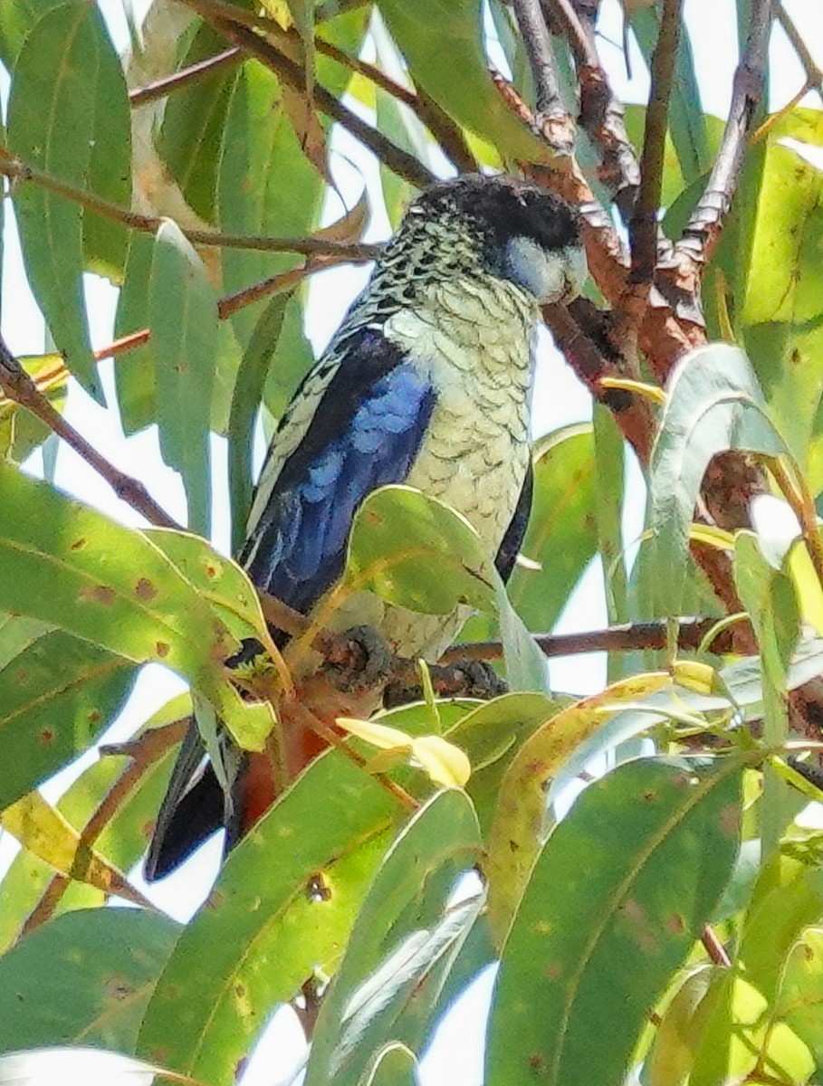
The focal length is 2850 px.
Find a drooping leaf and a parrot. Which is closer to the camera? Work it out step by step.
Drooping leaf: at (184, 365), depth ≈ 80.1 cm
Parrot: at (399, 429), depth ≈ 97.6 cm
Depths: 80.1 < 97.6
Closer: drooping leaf
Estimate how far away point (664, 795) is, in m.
0.704
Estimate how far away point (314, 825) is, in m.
0.725
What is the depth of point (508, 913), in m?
0.691
